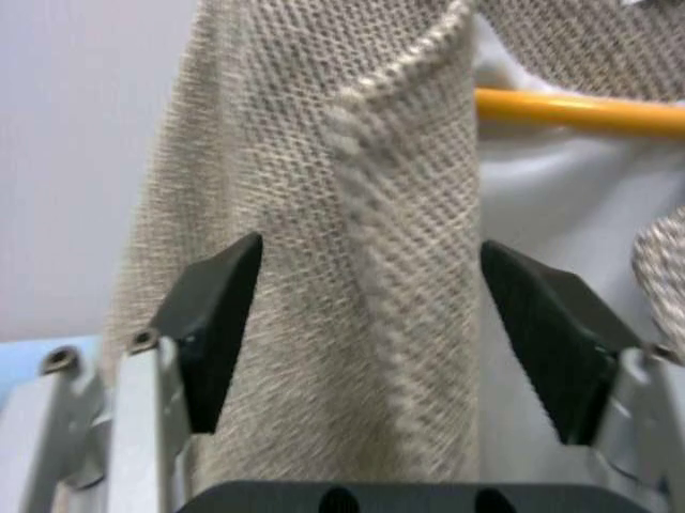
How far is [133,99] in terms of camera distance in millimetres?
516

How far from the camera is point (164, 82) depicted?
53.5 cm

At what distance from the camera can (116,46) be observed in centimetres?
49.9

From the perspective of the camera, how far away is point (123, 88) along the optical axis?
508mm

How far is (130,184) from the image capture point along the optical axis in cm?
52.1

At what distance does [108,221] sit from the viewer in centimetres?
50.9

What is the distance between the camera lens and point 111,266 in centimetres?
52.0
